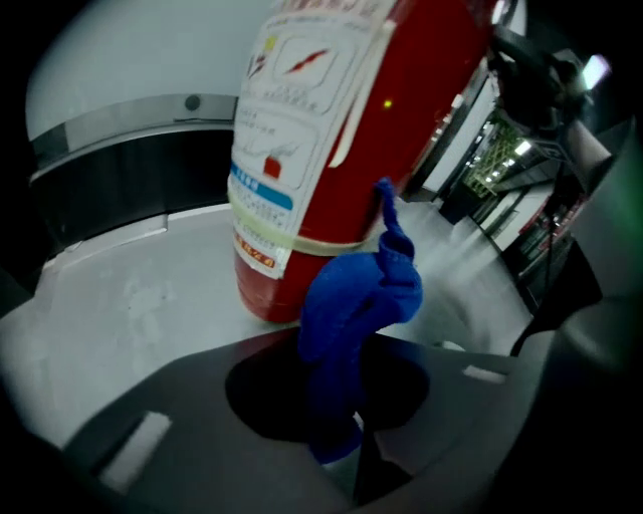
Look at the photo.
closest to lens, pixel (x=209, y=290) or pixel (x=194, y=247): Pixel (x=209, y=290).
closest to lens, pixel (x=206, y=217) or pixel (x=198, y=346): Pixel (x=198, y=346).
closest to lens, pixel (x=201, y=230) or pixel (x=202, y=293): Pixel (x=202, y=293).
